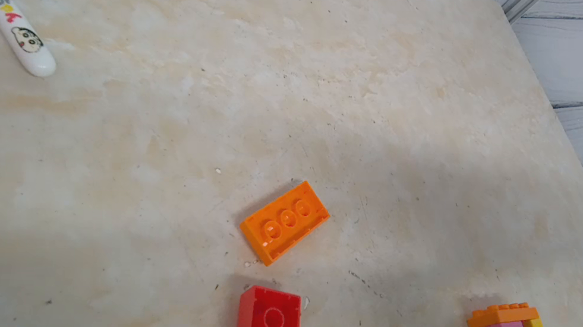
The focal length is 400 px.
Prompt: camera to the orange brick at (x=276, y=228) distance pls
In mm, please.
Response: Its depth is about 267 millimeters.

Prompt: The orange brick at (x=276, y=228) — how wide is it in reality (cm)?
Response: 3.1 centimeters, roughly.

